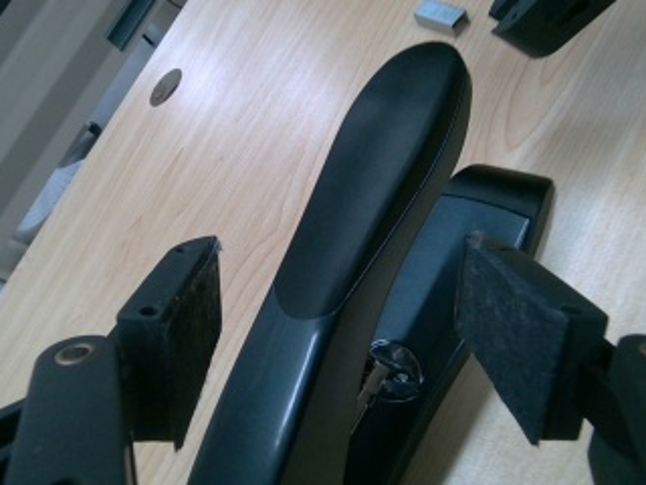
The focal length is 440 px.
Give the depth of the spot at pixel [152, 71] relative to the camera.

19.9 inches.

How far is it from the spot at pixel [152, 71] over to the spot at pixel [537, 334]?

21.2 inches.

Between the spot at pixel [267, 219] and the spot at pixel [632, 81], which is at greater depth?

The spot at pixel [267, 219].

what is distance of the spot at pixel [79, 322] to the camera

14.3 inches.

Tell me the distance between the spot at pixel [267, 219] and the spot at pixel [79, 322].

8.1 inches.

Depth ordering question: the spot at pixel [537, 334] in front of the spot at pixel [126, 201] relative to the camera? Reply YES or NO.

YES.

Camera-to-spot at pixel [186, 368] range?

3.1 inches.

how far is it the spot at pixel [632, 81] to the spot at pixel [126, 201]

15.2 inches.

